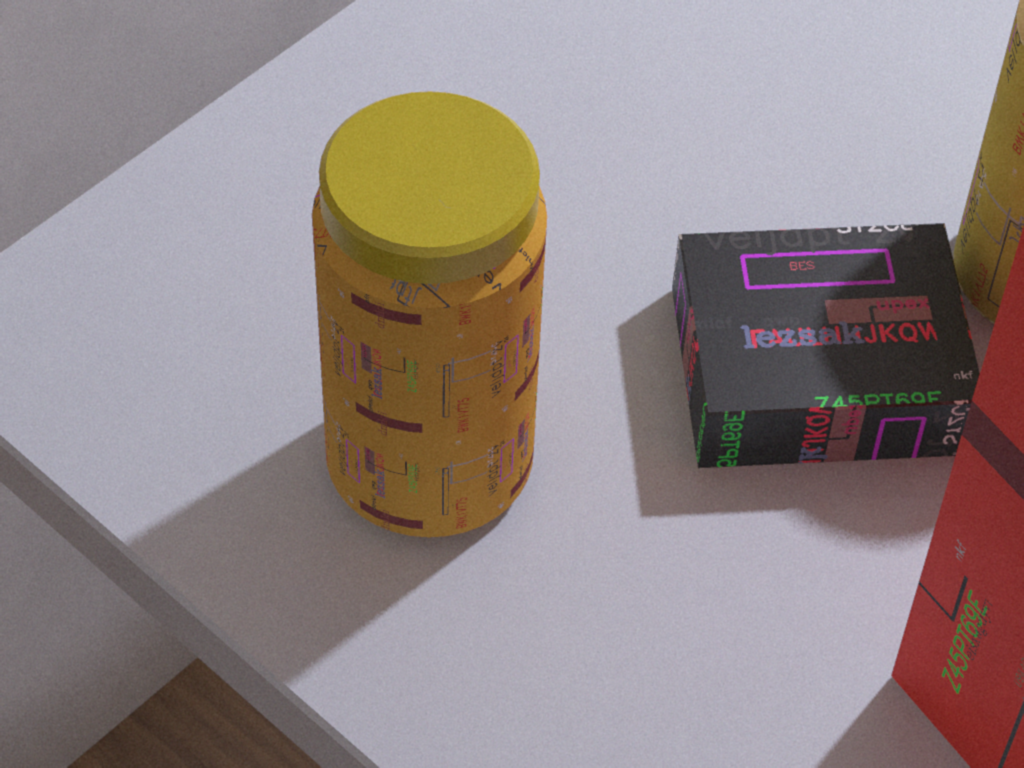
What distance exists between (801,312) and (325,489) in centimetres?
16.1

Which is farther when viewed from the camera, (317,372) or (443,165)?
(317,372)

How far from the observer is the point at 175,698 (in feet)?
4.930

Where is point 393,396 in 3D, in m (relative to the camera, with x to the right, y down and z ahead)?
(-0.034, 0.004, 0.709)

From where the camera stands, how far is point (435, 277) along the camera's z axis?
0.668m

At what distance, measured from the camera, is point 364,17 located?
905 millimetres

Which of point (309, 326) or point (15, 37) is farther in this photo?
point (15, 37)

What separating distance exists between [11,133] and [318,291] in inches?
16.40

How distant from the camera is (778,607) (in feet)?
2.495

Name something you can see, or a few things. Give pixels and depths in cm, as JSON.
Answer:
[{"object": "box", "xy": [823, 344], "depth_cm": 78.4}]

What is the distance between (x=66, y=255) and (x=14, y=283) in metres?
0.020

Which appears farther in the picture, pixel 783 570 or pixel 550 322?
pixel 550 322

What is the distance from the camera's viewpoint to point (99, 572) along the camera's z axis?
4.481 ft

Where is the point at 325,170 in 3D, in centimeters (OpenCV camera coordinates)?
(-5.1, -5.8, 67.6)

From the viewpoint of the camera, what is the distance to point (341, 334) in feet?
2.301

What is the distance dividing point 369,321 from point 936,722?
8.16 inches

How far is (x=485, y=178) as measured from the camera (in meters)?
0.676

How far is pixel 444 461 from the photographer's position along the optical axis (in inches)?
28.87
